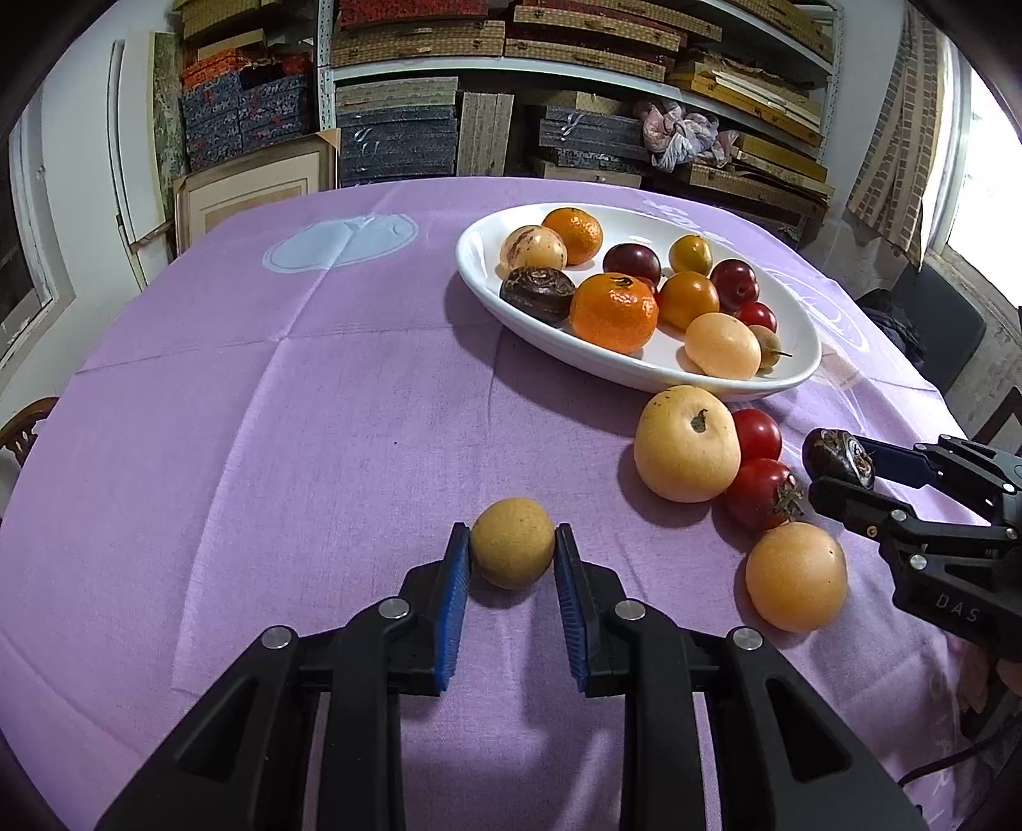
> What's the grasp width for the small tan round fruit at x=512, y=535?
Just about 2.5 centimeters.
> Say how far the purple cloth at x=282, y=428 is from the white plate at x=655, y=367.
Approximately 17.1 centimeters.
> Which is further into the scene, the white plate or the small tan round fruit at x=512, y=535?
The farther one is the white plate.
